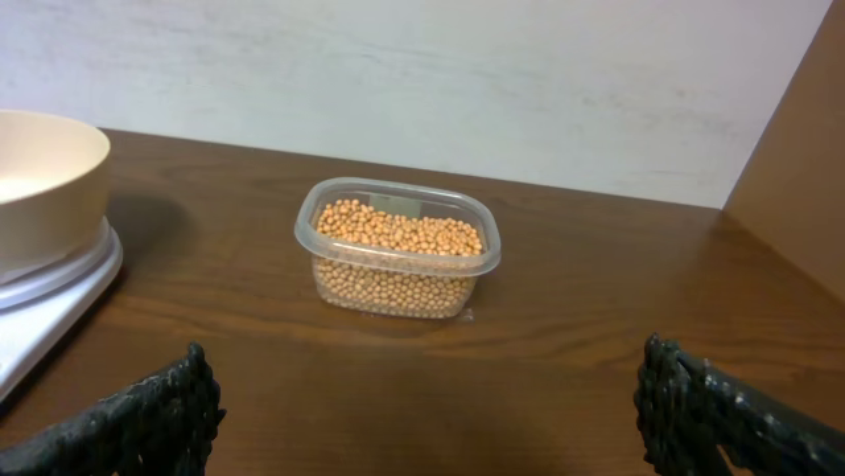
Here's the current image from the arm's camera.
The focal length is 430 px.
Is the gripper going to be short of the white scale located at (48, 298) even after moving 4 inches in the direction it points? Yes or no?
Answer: Yes
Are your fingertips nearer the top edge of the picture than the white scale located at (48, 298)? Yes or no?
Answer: No
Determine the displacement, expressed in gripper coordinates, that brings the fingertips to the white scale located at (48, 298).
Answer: Left by 244 millimeters / down by 82 millimeters / forward by 163 millimeters
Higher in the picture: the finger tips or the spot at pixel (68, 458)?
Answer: The finger tips
